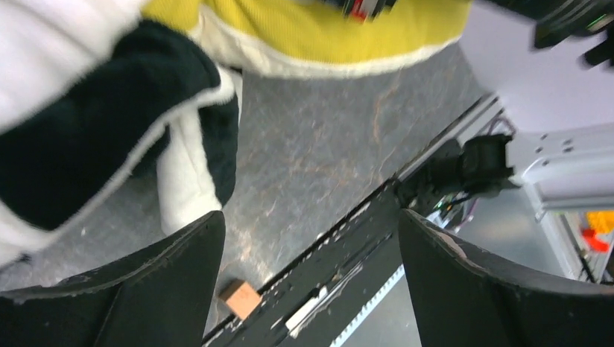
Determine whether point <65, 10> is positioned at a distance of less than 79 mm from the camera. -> no
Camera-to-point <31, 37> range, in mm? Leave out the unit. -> 120
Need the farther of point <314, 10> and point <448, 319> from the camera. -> point <314, 10>
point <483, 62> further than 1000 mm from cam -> no
